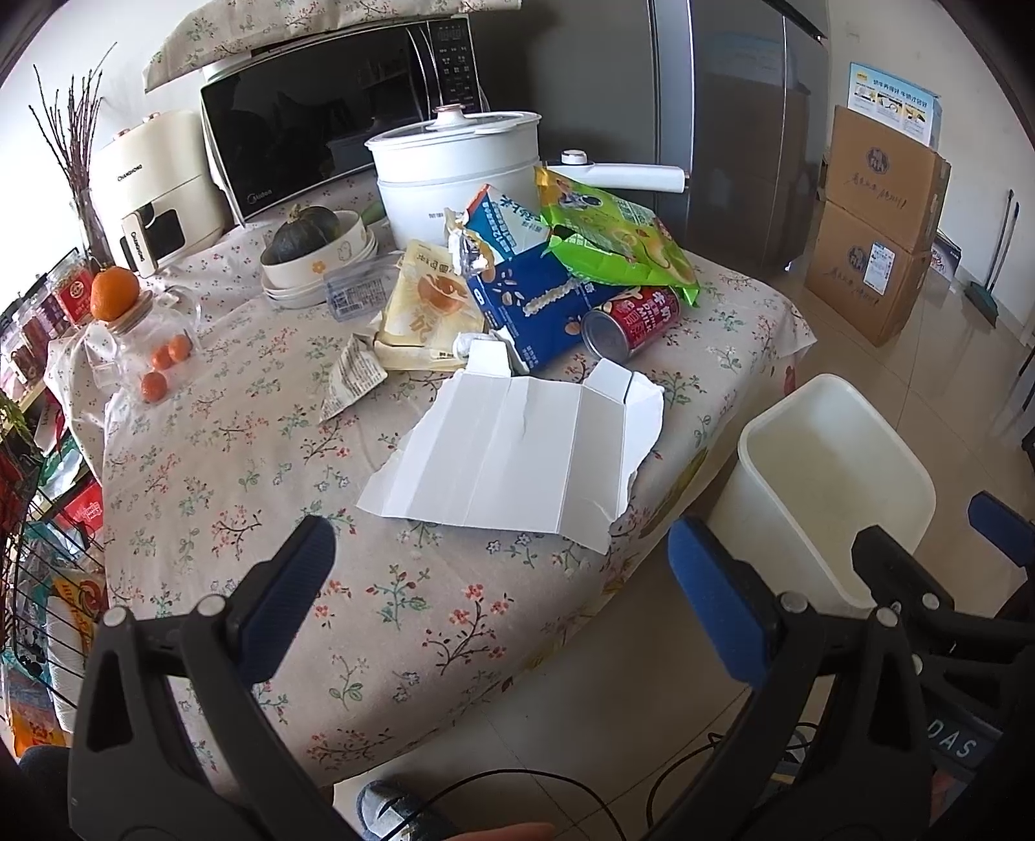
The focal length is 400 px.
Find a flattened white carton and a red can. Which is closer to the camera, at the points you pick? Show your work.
Flattened white carton: pixel (518, 453), depth ≈ 25.7 cm
Red can: pixel (631, 324), depth ≈ 29.8 cm
Comparison: 25.7 < 29.8
Closer to the camera: flattened white carton
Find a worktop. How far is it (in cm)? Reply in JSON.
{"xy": [214, 466], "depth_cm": 30.3}
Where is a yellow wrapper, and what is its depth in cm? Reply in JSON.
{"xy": [427, 305], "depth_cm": 35.3}
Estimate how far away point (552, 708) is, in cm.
39.5
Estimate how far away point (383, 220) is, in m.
0.601
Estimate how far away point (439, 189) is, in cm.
40.6
